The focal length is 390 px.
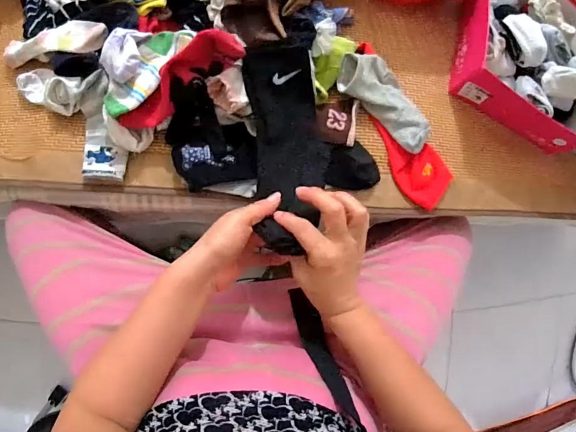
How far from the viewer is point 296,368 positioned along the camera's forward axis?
0.385m

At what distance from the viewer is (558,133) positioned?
20.44 inches

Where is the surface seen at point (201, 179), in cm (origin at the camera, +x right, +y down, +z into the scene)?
(-11.1, -4.7, 48.7)

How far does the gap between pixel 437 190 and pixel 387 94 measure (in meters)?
0.153

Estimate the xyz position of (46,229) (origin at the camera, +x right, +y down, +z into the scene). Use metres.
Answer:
(-0.337, 0.017, 0.467)

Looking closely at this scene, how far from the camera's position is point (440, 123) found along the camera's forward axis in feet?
1.821

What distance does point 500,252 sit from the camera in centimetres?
98.6

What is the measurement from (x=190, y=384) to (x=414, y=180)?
390 mm

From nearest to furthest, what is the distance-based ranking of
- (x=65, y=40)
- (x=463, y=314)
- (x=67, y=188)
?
(x=65, y=40) < (x=67, y=188) < (x=463, y=314)

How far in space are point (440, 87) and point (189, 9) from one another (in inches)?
15.87

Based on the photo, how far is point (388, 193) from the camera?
1.747 feet

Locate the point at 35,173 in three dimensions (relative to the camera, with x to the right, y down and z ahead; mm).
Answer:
(-363, -65, 471)

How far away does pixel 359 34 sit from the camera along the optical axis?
0.547 m

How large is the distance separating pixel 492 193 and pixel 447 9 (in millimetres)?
325

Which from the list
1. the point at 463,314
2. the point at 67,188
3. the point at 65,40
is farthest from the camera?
the point at 463,314

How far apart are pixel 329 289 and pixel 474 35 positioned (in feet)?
1.567

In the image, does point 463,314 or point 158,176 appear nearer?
point 158,176

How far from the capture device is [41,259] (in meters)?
0.466

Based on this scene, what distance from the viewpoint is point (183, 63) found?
0.418 meters

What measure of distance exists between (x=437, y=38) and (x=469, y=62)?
7.8 cm

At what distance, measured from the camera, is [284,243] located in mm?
397

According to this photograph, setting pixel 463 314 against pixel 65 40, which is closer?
pixel 65 40
